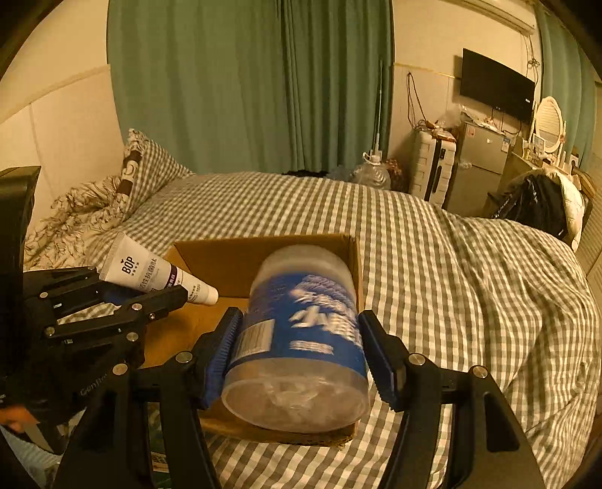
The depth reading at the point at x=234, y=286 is 0.30 m.
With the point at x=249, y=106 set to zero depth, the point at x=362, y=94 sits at 0.29 m.
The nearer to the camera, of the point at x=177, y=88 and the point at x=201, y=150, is the point at x=177, y=88.
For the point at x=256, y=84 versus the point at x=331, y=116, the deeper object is the point at x=331, y=116.
